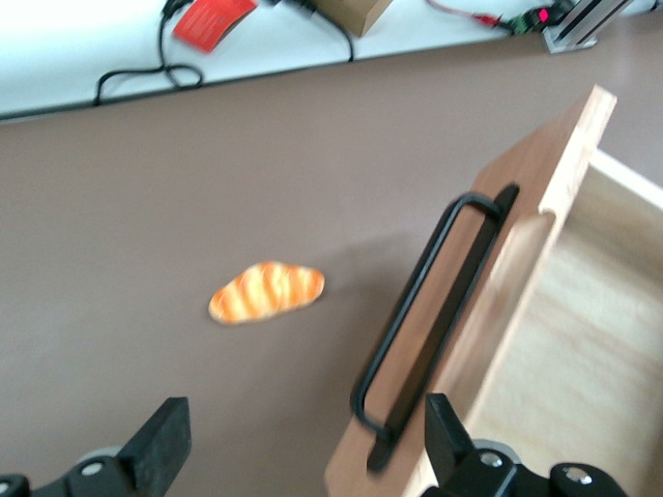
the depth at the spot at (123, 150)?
50.9 cm
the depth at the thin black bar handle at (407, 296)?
25.1 cm
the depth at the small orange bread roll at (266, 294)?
48.2 cm
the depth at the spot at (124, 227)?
49.4 cm
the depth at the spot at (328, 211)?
52.9 cm
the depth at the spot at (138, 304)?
48.1 cm
